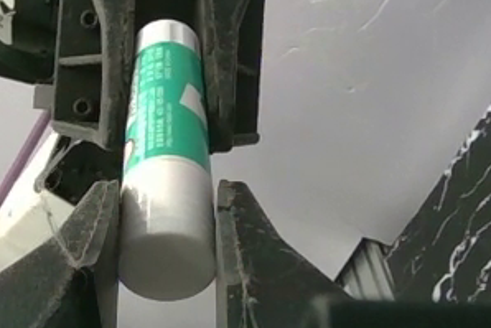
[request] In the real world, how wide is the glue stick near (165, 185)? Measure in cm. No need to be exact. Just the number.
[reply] 2
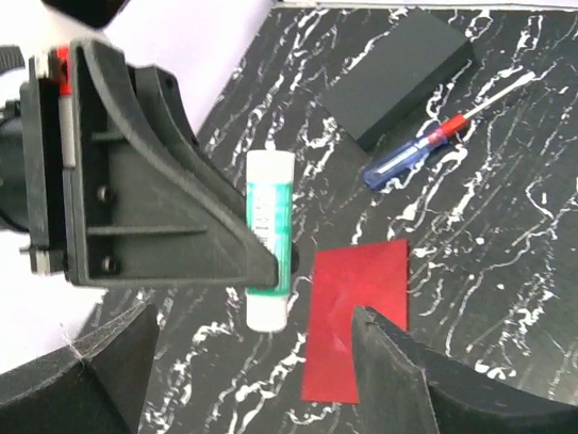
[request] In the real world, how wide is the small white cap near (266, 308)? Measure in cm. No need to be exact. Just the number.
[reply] 2
